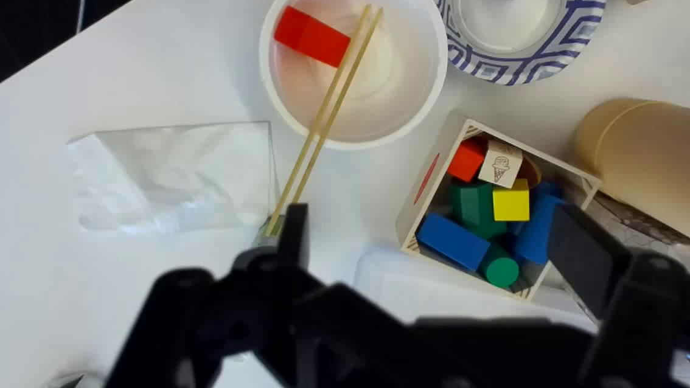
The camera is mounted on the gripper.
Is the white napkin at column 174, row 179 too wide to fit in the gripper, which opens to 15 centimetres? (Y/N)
N.
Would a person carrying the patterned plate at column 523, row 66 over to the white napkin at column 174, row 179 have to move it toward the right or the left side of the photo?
Left.
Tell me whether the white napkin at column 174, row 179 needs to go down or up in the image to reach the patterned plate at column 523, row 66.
Up.
